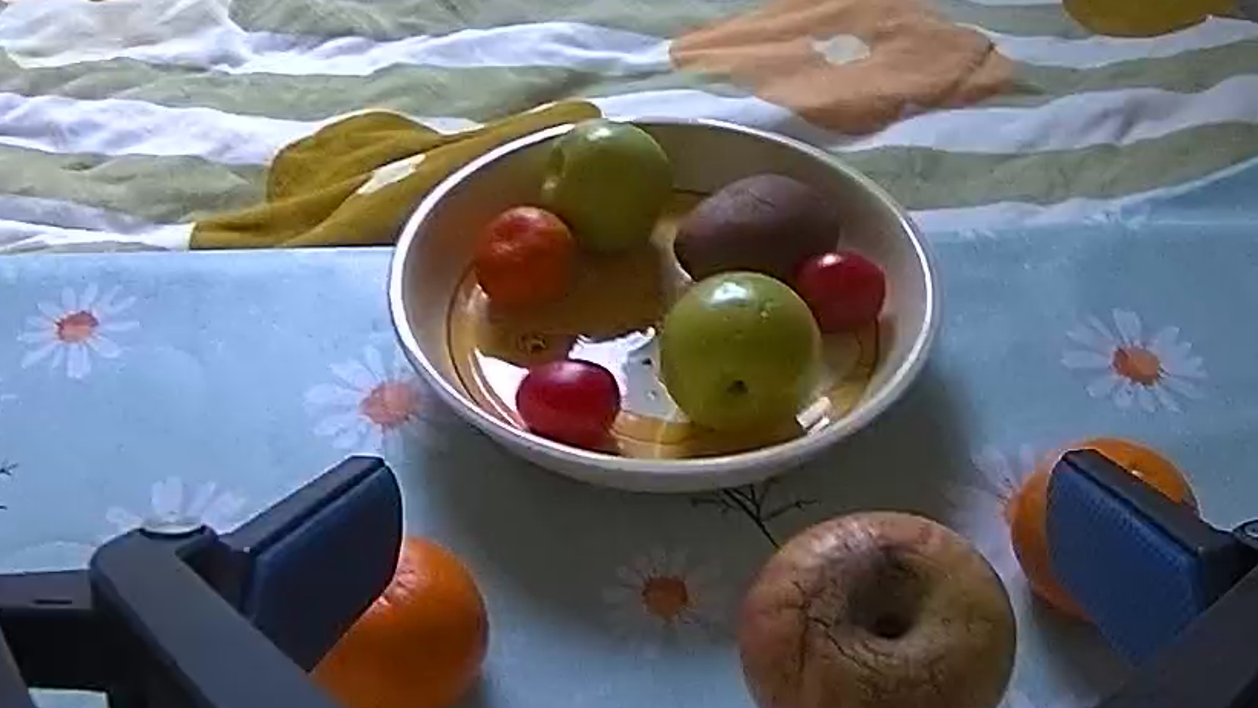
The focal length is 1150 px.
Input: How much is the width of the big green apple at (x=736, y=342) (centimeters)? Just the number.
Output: 5.2
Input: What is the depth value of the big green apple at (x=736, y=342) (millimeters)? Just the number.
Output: 360
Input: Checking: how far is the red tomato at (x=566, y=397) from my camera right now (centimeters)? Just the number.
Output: 36.5
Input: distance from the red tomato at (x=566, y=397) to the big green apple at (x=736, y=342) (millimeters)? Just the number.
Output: 58
